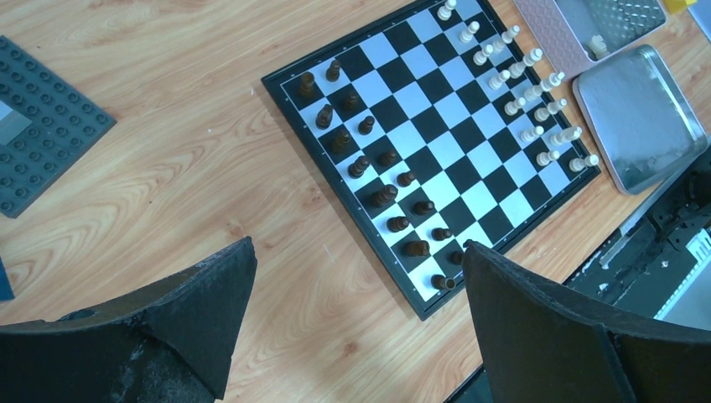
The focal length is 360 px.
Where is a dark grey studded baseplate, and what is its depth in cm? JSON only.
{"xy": [42, 126], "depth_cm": 34.5}
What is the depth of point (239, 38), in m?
0.413
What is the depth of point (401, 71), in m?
0.431
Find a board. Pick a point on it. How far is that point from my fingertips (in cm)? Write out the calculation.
Where the fingertips would meet: at (358, 247), depth ≈ 14.9 cm
Board: at (445, 143), depth ≈ 43.0 cm
Ahead = object depth − fingertip depth = 43.0 − 14.9 = 28.1 cm
Right of the fingertips ≈ 10.0 cm
Down from the fingertips ≈ -9.1 cm
Distance = √(ahead² + right² + down²) = √(28.1² + 10.0² + (-9.1)²) = 31.2 cm
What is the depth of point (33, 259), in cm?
33.6
